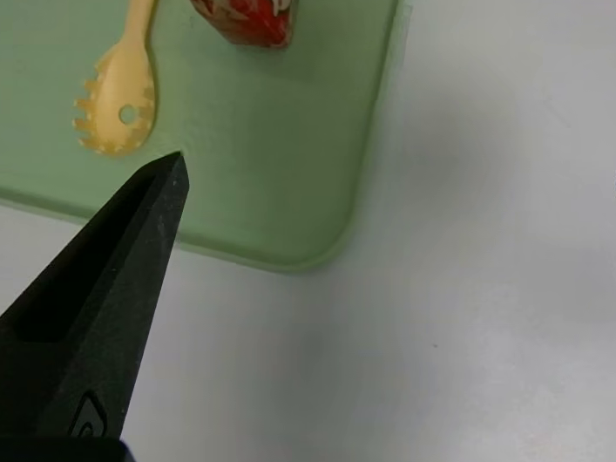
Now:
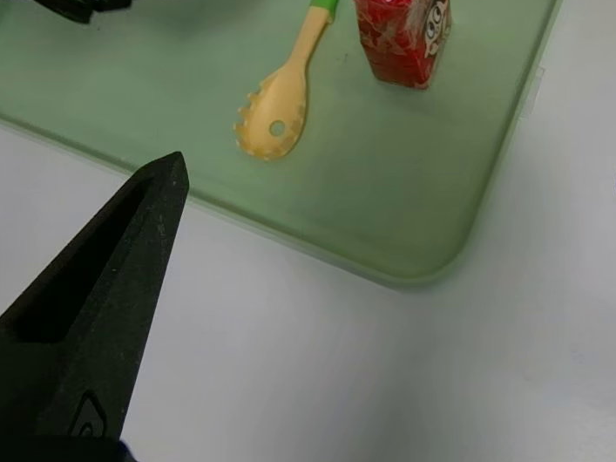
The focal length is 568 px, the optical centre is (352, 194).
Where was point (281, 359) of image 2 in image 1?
[177, 370]
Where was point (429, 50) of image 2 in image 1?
[279, 5]
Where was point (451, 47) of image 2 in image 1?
out of view
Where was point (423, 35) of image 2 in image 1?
out of view
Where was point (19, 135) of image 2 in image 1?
out of view
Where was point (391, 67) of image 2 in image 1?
[238, 32]
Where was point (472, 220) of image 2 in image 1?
[356, 190]
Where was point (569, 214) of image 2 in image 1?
[455, 167]
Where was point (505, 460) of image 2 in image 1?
[422, 432]
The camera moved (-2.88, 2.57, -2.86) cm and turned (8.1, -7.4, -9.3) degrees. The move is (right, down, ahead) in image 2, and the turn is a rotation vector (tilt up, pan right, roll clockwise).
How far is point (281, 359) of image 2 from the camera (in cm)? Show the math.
In image 1: (177, 370)
Lens distortion: small
Without the rotation = (177, 370) rotated by (-8.1, 7.4, 9.3) degrees = (215, 428)
Disparity in y = 428 − 359 = 69 px
Pixels from centre = 428 − 194 = 234 px
Depth = (focal length × move down − pixels from centre × move ahead) / disparity = (568 × 2.57 − 234 × (-2.86)) / 69 = (1459.76 − (-669.24)) / 69 = 2129 / 69 = 30.9 cm
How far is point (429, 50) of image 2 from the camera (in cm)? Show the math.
In image 1: (279, 5)
Lens distortion: small
Without the rotation = (279, 5) rotated by (-8.1, 7.4, 9.3) degrees = (378, 88)
Disparity in x = 378 − 429 = -51 px
Pixels from centre = 378 − 352 = 26 px
Depth = (focal length × move right − pixels from centre × move ahead) / disparity = (568 × (-2.88) − 26 × (-2.86)) / (-51) = (-1635.84 − (-74.36)) / (-51) = -1561.48 / (-51) = 30.6 cm
